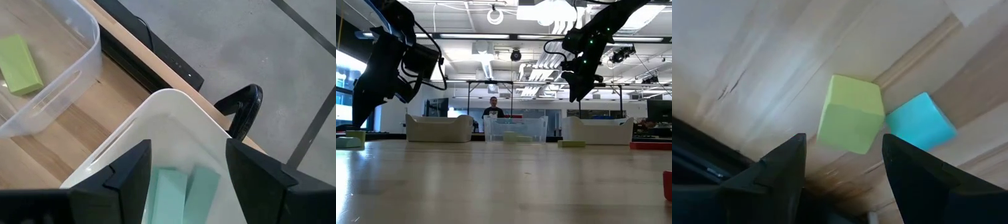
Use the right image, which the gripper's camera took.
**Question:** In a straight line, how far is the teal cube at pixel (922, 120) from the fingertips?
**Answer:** 47 mm

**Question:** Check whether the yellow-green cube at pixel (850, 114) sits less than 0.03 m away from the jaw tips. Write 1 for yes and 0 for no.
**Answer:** 1

